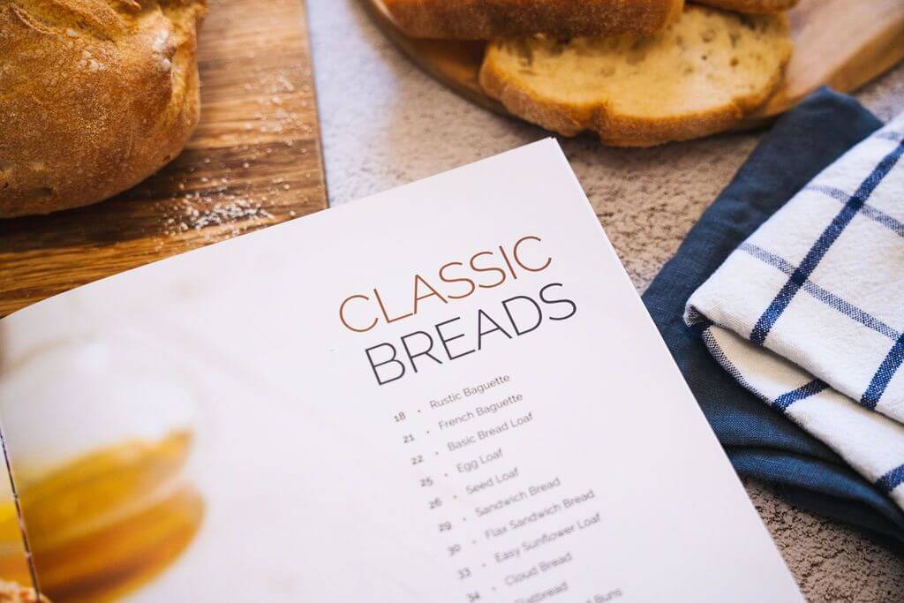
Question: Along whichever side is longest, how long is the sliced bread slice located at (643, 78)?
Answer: 12.5 cm

